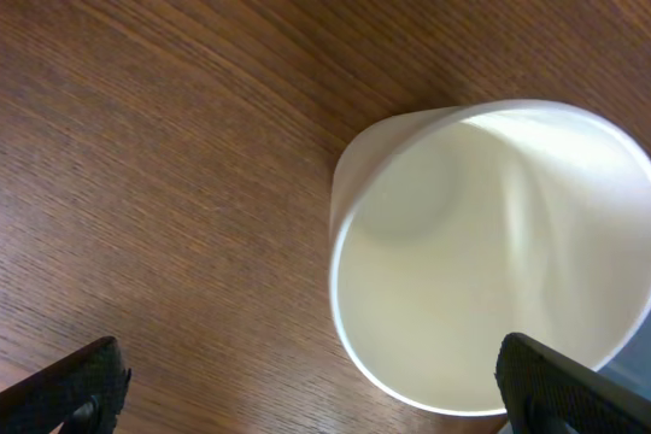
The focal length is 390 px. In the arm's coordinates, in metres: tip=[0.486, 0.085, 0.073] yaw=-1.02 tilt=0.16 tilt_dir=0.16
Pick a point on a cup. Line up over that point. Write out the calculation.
Cup: at (564, 228)
Going straight down, the gripper lands at: (303, 238)
Offset right in the image: about 0.077 m
Offset up in the image: about 0.024 m
Image right, in the arm's axes = (cos(yaw), sin(yaw)) = (cos(-1.02), sin(-1.02)) = (0.523, -0.852)
Image up, in the arm's axes = (-sin(yaw), cos(yaw)) = (0.852, 0.523)
Move = offset right * image right + offset up * image up = 0.077 * (0.523, -0.852) + 0.024 * (0.852, 0.523) = (0.061, -0.053) m
Goal = tip + move = (0.486, 0.085) + (0.061, -0.053) = (0.547, 0.032) m
Length of the move = sqrt(0.061^2 + (-0.053)^2) = 0.081 m
Lined up to begin with (within 0.02 m)? 0.081 >= 0.02, so no
